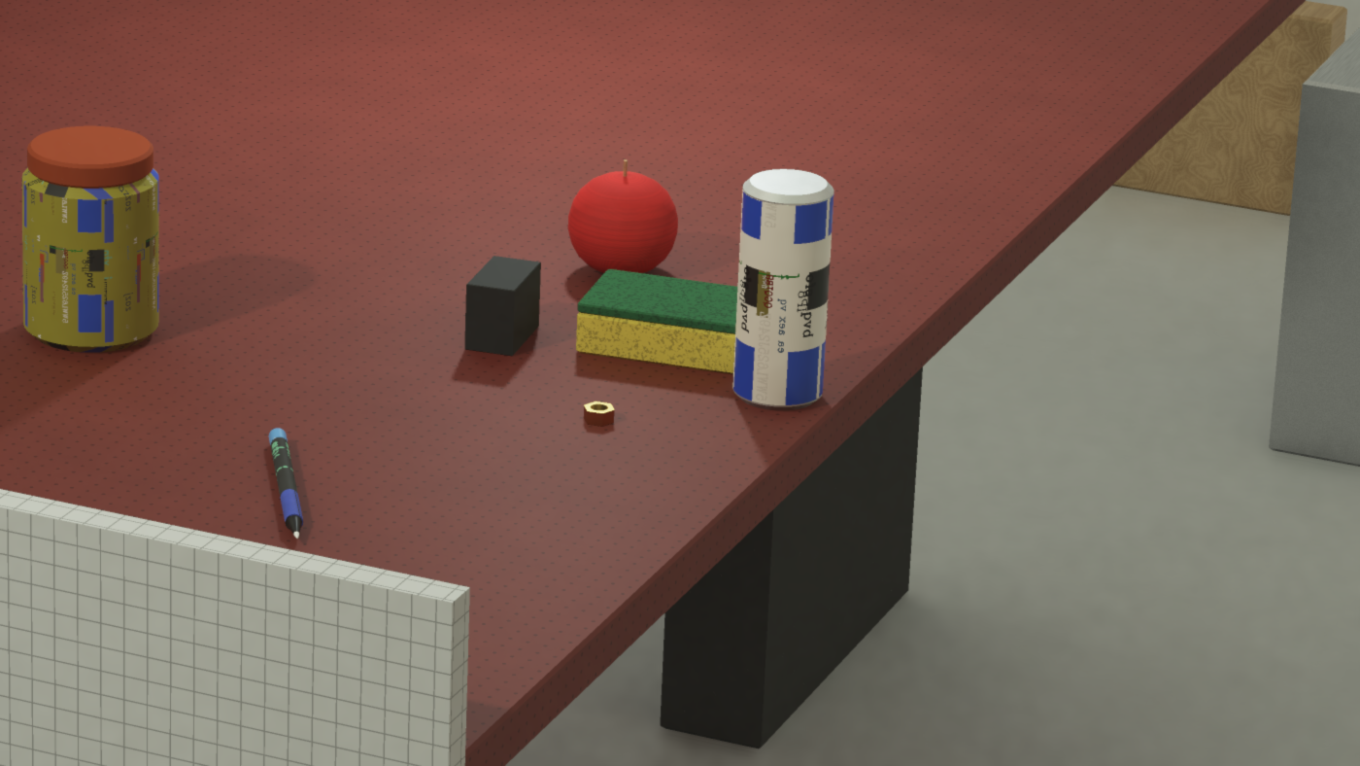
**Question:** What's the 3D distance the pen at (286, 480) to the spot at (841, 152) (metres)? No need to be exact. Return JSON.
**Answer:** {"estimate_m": 0.7}

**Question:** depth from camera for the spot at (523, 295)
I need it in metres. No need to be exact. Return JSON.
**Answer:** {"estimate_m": 2.9}

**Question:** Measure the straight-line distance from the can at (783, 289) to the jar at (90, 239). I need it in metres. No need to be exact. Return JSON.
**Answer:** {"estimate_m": 0.4}

